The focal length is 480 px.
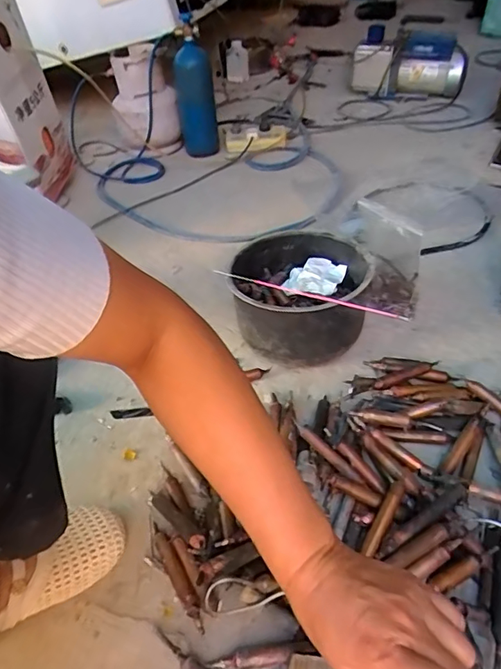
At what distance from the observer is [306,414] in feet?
2.40

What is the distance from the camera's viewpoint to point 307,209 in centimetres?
112.9

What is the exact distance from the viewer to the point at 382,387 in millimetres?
715

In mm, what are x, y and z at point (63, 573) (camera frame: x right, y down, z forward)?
(-205, 262, 529)

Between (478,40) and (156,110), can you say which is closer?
(156,110)

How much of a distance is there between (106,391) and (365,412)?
403 millimetres

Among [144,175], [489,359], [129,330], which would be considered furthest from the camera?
[144,175]

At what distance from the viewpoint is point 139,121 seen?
1.36 m

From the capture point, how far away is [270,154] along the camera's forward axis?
145.2 cm

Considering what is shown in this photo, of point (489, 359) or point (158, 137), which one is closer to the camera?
point (489, 359)

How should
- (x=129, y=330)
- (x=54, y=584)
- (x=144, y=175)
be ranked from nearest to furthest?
1. (x=129, y=330)
2. (x=54, y=584)
3. (x=144, y=175)

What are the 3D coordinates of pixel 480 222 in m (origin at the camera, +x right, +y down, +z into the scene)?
(0.505, -0.247, 1.059)

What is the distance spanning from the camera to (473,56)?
1906 mm

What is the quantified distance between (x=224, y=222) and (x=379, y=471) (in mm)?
860

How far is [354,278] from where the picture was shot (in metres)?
0.82

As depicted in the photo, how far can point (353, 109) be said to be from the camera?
1.69 meters

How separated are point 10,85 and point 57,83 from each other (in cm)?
29.6

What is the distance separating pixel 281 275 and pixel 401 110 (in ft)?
3.53

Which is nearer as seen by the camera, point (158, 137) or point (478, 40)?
point (158, 137)

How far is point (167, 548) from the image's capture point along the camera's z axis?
0.57 m

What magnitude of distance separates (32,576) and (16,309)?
39.8cm

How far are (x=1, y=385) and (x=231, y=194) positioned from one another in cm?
112.0

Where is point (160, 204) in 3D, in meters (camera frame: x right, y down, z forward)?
(-0.246, -0.357, 1.322)
